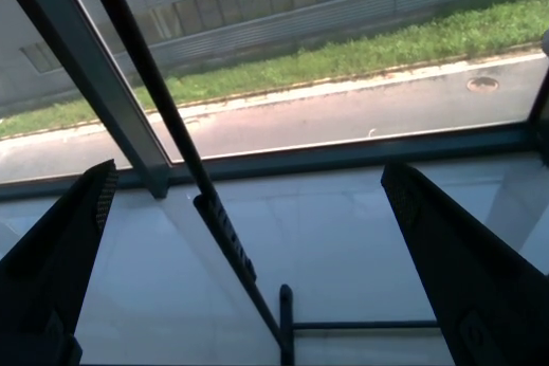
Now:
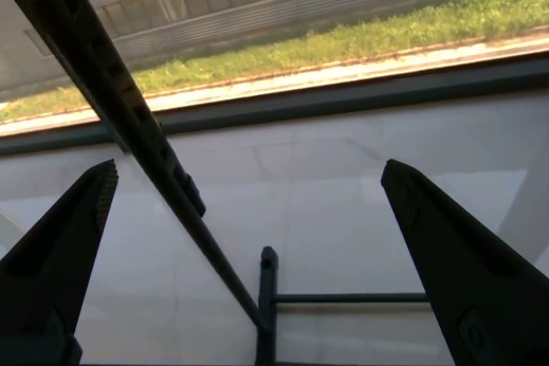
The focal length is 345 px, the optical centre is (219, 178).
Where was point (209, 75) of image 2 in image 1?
[204, 92]
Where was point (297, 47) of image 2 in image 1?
[289, 64]
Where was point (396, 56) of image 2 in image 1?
[383, 73]
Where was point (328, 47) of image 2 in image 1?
[319, 64]
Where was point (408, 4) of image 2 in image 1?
[395, 24]
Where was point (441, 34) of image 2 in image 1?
[425, 52]
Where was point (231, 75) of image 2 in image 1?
[225, 92]
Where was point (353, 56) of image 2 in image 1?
[343, 73]
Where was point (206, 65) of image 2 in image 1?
[201, 81]
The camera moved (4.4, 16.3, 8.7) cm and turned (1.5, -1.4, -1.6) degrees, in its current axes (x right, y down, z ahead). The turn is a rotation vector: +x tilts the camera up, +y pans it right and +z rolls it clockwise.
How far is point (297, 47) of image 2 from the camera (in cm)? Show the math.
Same point in image 1: (289, 64)
Lens distortion: small
Corrected for the turn = (289, 64) rotated by (-1.5, 1.4, 1.6) degrees = (300, 75)
Parallax in y = 75 − 47 = 28 px
Pixels from centre = 75 − 178 = -103 px
Depth = (focal length × move down − pixels from centre × move ahead) ÷ parallax = (345 × 16.3 − (-103) × 8.7) ÷ 28 = (5623.5 − (-896.1)) ÷ 28 = 6519.6 ÷ 28 = 232.8 cm
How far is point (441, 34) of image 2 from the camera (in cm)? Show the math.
Same point in image 1: (425, 52)
Lens distortion: small
Corrected for the turn = (425, 52) rotated by (-1.5, 1.4, 1.6) degrees = (438, 66)
Parallax in y = 66 − 34 = 32 px
Pixels from centre = 66 − 178 = -112 px
Depth = (focal length × move down − pixels from centre × move ahead) ÷ parallax = (345 × 16.3 − (-112) × 8.7) ÷ 32 = (5623.5 − (-974.4)) ÷ 32 = 6597.9 ÷ 32 = 206.2 cm
